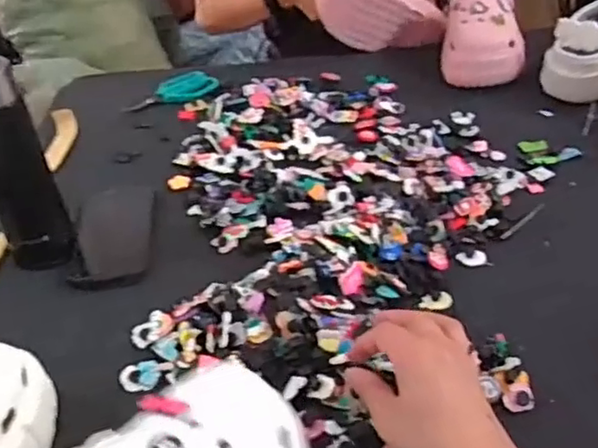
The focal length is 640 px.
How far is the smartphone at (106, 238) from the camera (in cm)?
69.6
